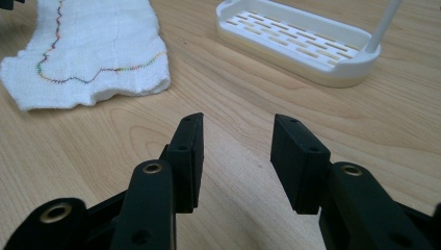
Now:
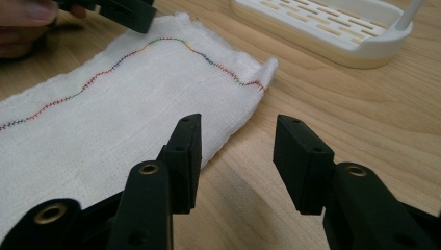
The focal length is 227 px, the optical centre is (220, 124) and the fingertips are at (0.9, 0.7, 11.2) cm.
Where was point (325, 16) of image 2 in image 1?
[303, 39]
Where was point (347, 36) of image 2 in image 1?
[324, 58]
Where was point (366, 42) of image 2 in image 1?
[341, 64]
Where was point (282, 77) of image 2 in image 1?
[265, 97]
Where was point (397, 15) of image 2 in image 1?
[367, 38]
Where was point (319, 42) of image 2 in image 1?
[299, 64]
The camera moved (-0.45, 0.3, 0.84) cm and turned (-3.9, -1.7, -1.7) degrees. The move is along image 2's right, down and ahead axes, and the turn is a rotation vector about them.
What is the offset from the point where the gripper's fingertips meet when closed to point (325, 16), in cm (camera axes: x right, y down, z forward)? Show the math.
In image 1: (303, 39)
Lens distortion: small
Corrected for the turn = (303, 39) rotated by (3.9, 1.7, 1.7) degrees = (316, 22)
Disparity in x = 316 - 325 = -9 px, too small to triangulate
Depth ~ 20.7 cm
Right of the camera ~ 9.7 cm
Down from the camera ~ -10.0 cm
From the fingertips = (right, down, depth) - fingertips = (9.7, -10.0, 20.7) - (0.9, 0.7, 11.2) = (8.8, -10.7, 9.5) cm
Between the fingers? no
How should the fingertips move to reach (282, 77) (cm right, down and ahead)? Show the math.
In image 1: (265, 97)
Lens distortion: small
Corrected for the turn = (265, 97) rotated by (3.9, 1.7, 1.7) degrees = (274, 82)
Disparity in x = 274 - 282 = -8 px, too small to triangulate
Depth ~ 17.8 cm
Right of the camera = (x - centre x) * depth / focal length = (282 - 220) * 17.8 / 227 = 4.9 cm
Down from the camera = (y - centre y) * depth / focal length = (77 - 124) * 17.8 / 227 = -3.7 cm
From the fingertips = (right, down, depth) - fingertips = (4.9, -3.7, 17.8) - (0.9, 0.7, 11.2) = (4.0, -4.4, 6.6) cm
Between the fingers? no
